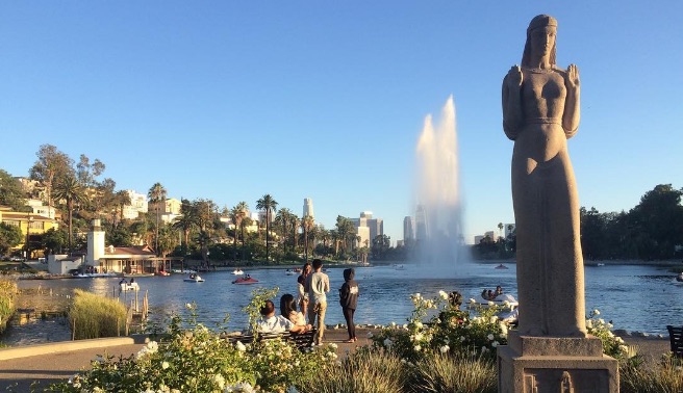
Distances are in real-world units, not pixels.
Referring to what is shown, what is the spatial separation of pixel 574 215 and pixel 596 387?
153 cm

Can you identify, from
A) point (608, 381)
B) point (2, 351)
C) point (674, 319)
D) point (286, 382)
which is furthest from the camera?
point (674, 319)

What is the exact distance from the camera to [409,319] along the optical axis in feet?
28.0

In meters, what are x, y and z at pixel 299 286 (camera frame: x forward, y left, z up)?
(12.55, 0.94, -2.01)

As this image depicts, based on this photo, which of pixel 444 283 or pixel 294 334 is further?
pixel 444 283

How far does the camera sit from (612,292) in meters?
45.1

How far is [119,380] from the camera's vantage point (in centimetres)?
526

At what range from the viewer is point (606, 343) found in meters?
7.35

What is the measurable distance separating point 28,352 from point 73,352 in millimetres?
806

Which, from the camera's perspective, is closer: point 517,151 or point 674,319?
point 517,151

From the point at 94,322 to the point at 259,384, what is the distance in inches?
554

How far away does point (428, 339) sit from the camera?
748 cm

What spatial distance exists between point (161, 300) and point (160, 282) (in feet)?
95.6

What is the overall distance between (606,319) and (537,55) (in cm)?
2507

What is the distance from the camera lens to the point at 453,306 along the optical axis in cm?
877

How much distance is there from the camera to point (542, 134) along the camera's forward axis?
5.40 metres

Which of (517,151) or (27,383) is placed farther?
(27,383)

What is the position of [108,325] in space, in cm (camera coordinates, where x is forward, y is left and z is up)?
(1795, 744, -415)

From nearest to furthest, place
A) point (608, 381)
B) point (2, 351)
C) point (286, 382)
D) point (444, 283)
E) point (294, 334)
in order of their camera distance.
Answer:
point (608, 381) < point (286, 382) < point (294, 334) < point (2, 351) < point (444, 283)

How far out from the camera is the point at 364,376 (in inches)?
225

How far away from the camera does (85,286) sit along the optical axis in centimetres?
5875

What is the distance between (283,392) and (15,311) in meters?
28.6

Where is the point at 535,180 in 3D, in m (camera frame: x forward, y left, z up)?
(5.36, -1.85, 0.15)
